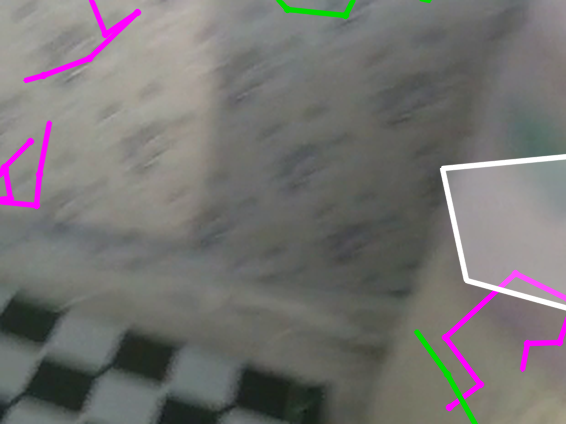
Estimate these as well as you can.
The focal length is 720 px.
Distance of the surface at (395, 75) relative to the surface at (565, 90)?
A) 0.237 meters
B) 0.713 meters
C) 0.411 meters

A)

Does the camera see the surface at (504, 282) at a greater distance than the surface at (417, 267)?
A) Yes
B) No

B)

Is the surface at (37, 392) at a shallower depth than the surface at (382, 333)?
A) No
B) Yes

B)

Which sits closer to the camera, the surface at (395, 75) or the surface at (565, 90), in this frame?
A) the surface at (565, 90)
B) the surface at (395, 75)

A)

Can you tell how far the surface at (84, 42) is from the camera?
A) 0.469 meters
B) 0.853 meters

A)

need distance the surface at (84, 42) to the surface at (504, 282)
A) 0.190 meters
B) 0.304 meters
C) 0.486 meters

B)

